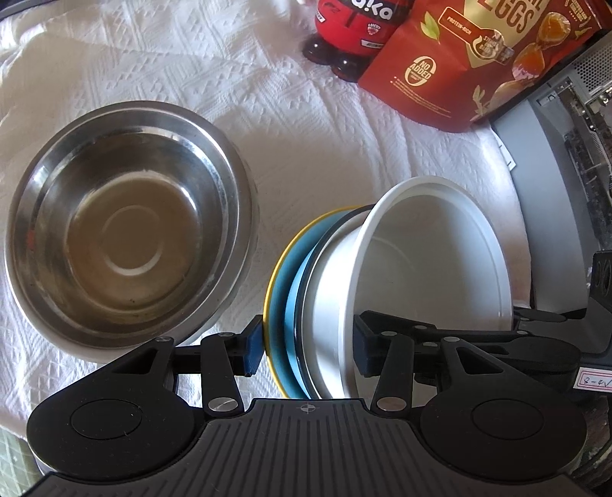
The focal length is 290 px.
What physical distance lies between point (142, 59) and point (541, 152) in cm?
53.2

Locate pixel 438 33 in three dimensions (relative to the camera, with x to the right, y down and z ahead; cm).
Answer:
(13.9, -23.2, 21.2)

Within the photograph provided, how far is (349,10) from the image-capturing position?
0.705 ft

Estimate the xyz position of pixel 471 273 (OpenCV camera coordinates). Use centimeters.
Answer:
(10.9, 1.5, 16.8)

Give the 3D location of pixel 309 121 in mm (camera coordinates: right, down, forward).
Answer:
(1, -136, 277)

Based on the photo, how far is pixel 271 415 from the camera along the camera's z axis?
5.8cm

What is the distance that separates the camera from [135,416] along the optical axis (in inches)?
1.96

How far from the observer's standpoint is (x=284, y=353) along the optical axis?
122 millimetres

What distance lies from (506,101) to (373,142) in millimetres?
242

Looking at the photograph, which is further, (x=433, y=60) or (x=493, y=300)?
(x=433, y=60)

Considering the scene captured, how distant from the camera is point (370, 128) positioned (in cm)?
29.9

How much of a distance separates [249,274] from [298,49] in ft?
0.976

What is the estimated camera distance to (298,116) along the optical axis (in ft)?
0.900

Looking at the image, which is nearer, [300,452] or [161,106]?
[300,452]

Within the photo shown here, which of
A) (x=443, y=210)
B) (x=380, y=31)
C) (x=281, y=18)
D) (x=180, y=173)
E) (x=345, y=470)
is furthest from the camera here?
(x=281, y=18)

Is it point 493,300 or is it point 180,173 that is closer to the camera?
point 493,300

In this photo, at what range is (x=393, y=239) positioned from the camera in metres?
0.166

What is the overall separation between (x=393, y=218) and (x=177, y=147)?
154 millimetres

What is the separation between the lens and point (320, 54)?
0.304 meters

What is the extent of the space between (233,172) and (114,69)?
0.758ft

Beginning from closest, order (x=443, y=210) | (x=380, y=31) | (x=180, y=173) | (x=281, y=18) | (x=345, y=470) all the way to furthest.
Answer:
(x=345, y=470), (x=443, y=210), (x=180, y=173), (x=380, y=31), (x=281, y=18)

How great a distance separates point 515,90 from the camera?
10.81 inches

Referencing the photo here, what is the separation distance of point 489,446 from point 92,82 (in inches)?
15.35
